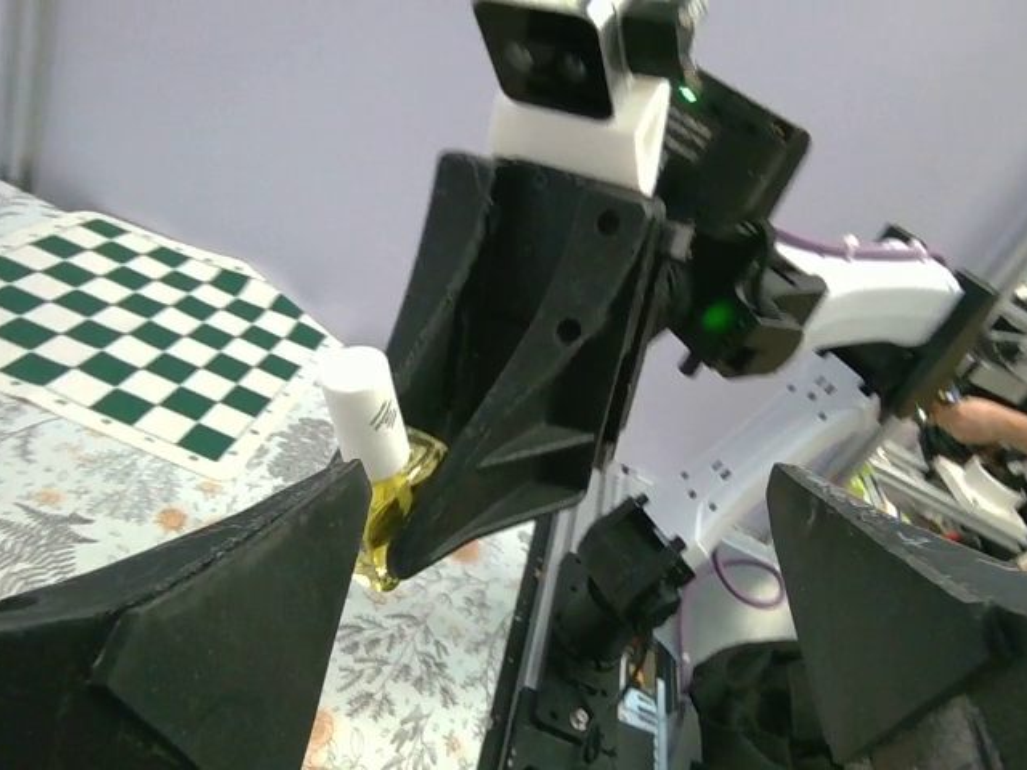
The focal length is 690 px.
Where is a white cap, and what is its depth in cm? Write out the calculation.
Pixel: (366, 424)
Opposite edges: (333, 421), (397, 404)
Size in pixels = √((397 - 333)² + (421 - 404)²) = 66 px
True size ≈ 1.5 cm
Depth = focal length · true size / size in pixels = 690 · 1.5 / 66 = 15.7 cm
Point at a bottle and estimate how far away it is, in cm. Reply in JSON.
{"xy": [400, 456], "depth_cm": 17.1}
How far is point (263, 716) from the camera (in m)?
0.102
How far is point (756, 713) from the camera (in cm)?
56.6
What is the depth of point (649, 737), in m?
0.564
